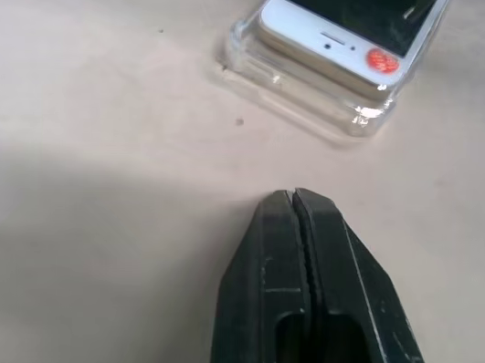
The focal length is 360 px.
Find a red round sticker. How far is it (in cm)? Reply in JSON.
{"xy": [384, 63], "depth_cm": 12.1}
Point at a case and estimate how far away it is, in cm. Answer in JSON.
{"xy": [288, 88], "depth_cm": 11.7}
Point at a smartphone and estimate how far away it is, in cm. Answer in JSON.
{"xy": [356, 24], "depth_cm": 12.7}
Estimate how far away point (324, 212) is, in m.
0.080
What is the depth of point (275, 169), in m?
0.107
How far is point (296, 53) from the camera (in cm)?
12.1
